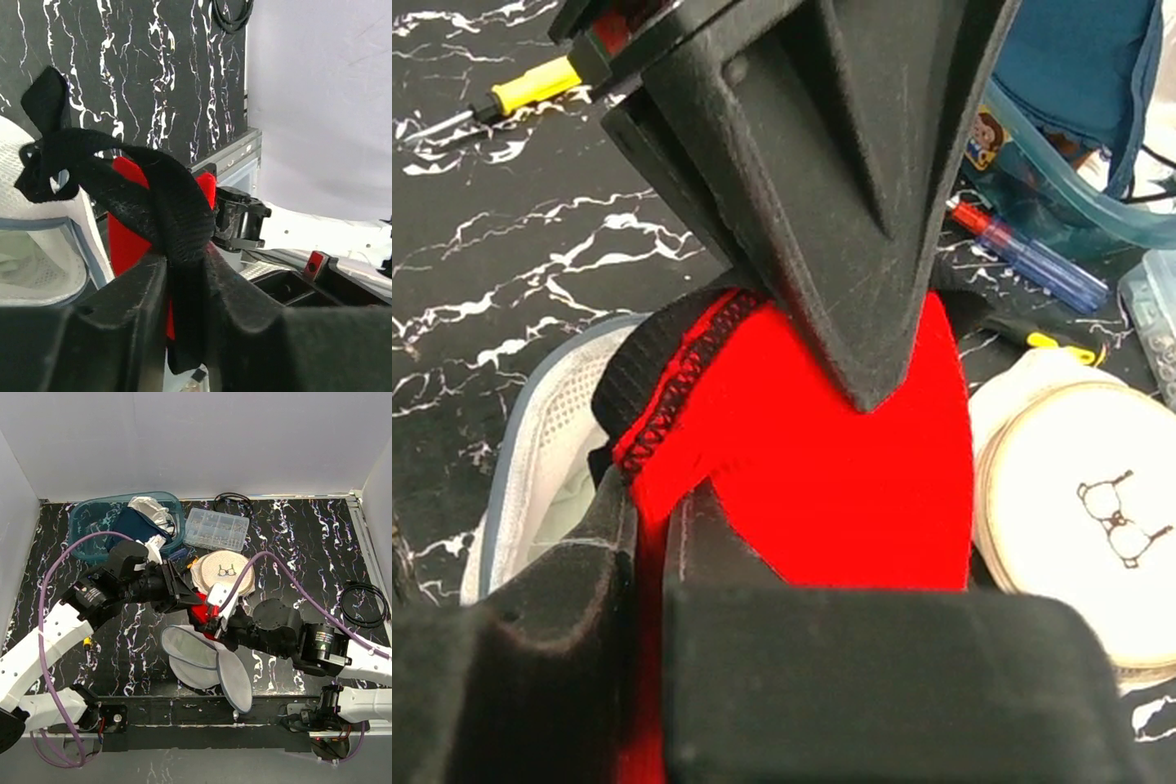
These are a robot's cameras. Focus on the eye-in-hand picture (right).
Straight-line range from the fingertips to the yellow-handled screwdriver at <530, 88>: 15.8 inches.
